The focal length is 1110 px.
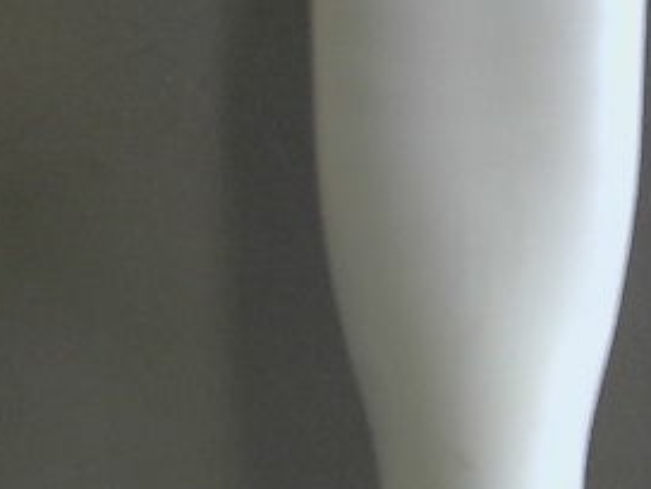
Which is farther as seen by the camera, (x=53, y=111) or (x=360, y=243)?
(x=53, y=111)

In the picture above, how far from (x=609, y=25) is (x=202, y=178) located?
122 millimetres

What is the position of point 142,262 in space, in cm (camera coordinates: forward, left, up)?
(24.1, 3.9, -0.4)

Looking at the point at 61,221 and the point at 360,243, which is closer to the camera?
the point at 360,243

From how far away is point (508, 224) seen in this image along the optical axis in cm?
12.9

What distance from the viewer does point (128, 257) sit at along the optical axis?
24.2 centimetres

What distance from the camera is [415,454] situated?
0.134m

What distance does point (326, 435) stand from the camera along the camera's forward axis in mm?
239

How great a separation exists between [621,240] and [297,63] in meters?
0.110

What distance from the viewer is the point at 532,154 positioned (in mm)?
129

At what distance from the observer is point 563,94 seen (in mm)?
129

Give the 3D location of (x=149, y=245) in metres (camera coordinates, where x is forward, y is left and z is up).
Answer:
(0.241, 0.038, 0.000)

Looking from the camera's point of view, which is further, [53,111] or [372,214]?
[53,111]

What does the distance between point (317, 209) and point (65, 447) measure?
3.00 inches

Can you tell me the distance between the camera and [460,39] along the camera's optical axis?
0.128 meters

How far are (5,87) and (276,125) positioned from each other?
6.0cm

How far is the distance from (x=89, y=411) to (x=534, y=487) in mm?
138

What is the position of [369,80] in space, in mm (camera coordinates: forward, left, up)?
(133, -5, 20)

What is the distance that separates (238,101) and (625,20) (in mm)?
114

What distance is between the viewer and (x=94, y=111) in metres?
0.240

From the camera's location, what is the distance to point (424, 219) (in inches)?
5.13
